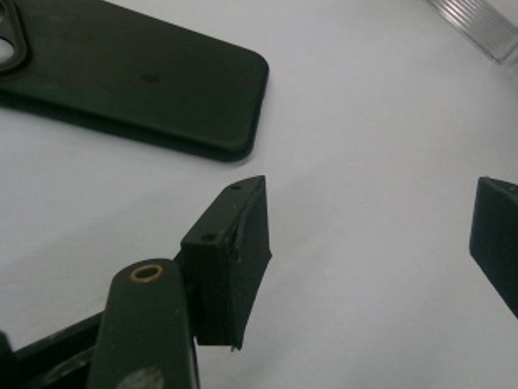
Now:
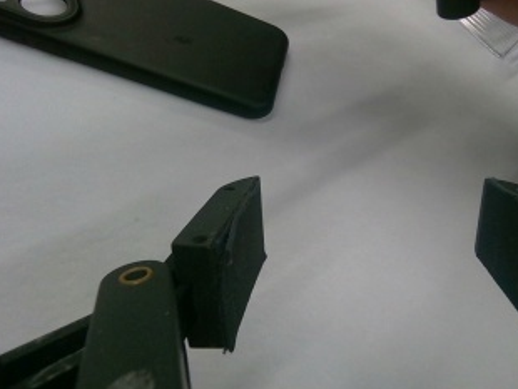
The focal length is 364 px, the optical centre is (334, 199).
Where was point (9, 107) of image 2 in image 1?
out of view
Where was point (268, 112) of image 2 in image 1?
[248, 153]
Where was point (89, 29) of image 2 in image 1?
[41, 75]
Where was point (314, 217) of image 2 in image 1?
[303, 271]
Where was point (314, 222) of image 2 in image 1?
[303, 277]
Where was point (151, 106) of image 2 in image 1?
[116, 157]
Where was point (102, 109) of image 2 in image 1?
[60, 167]
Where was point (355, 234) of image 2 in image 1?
[348, 286]
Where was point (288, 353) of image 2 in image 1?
out of view
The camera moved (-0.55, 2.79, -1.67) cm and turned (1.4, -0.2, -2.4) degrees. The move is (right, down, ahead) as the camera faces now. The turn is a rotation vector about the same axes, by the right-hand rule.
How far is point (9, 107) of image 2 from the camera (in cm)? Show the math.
Same point in image 1: out of view, so can't triangulate
Depth by eye ≈ 15.3 cm
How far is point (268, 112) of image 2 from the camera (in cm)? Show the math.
Same point in image 1: (248, 153)
Lens distortion: small
Corrected for the turn = (248, 153) rotated by (-1.4, 0.2, 2.4) degrees = (251, 159)
Parallax in y = 159 - 112 = 47 px
Pixels from centre = 159 - 199 = -40 px
Depth = (focal length · move down - pixels from centre · move ahead) / parallax = (364 · 2.79 - (-40) · (-1.67)) / 47 = (1015.56 - 66.8) / 47 = 948.76 / 47 = 20.2 cm
